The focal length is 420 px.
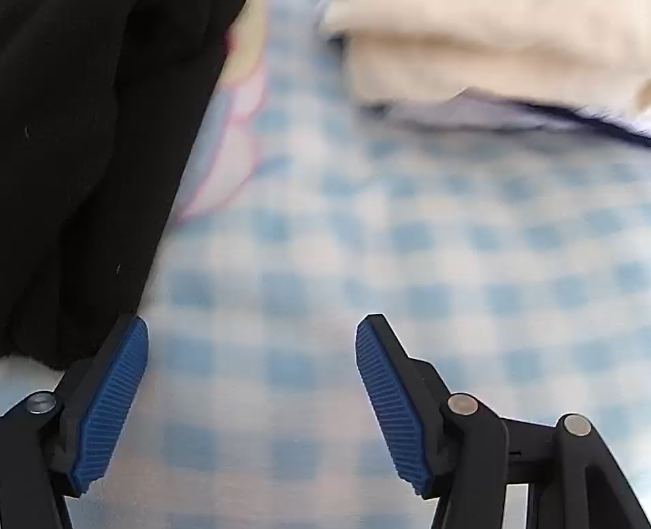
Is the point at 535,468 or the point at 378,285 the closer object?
the point at 535,468

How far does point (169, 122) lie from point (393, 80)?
0.102 meters

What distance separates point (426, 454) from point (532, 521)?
30 mm

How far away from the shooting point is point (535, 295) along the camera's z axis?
18.5 cm

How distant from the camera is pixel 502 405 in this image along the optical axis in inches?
6.30

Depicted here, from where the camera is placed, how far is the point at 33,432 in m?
0.061

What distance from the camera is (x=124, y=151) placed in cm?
14.6

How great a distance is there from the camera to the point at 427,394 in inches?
3.40

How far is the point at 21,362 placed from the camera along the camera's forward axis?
0.121m

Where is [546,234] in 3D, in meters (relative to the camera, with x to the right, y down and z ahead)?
(0.118, -0.012, 0.201)

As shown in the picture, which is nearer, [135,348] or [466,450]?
[466,450]

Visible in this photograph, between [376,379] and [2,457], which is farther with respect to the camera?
[376,379]

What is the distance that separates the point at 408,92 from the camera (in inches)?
7.04

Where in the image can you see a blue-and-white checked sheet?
(456, 260)

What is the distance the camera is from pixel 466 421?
7.8 cm

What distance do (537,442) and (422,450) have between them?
0.027 meters

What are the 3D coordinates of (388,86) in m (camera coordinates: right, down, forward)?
(0.031, -0.080, 0.181)
